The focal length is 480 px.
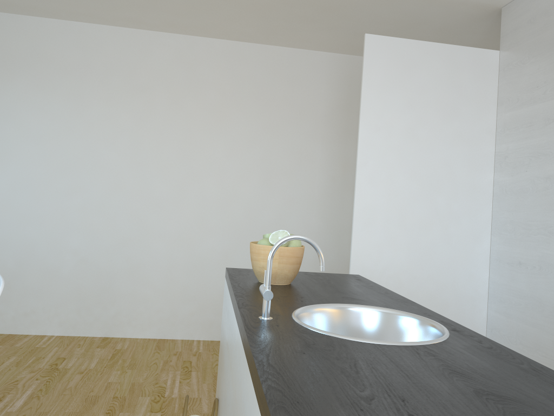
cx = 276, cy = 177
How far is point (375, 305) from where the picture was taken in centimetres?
148

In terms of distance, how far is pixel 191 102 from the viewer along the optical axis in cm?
431

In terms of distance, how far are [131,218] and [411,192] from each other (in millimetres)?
2410

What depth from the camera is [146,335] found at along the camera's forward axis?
13.6ft

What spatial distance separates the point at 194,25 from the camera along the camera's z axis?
408cm

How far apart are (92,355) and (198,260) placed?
1.12m

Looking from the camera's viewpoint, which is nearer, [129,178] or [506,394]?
[506,394]

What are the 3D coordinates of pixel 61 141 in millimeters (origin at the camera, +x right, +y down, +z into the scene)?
(-1857, -315, 4125)

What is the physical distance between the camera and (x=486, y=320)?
10.4 ft

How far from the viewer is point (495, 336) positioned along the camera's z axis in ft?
10.1

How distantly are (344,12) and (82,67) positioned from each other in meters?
2.30

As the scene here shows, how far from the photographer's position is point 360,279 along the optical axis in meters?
2.01

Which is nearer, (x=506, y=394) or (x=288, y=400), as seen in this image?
(x=288, y=400)

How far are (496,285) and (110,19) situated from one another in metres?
3.63

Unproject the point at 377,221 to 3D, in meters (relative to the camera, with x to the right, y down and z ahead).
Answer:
(0.65, 0.29, 3.10)

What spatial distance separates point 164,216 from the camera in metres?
4.23

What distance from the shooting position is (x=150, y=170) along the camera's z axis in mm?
4226

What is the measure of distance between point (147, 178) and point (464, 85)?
2677mm

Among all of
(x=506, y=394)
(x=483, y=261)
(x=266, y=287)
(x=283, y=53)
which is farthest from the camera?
(x=283, y=53)

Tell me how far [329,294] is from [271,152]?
286cm

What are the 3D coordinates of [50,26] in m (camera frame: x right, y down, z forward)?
(-1.97, -1.31, 4.16)

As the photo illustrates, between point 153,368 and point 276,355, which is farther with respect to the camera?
point 153,368

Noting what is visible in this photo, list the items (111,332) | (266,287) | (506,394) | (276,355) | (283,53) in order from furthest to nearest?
(283,53), (111,332), (266,287), (276,355), (506,394)
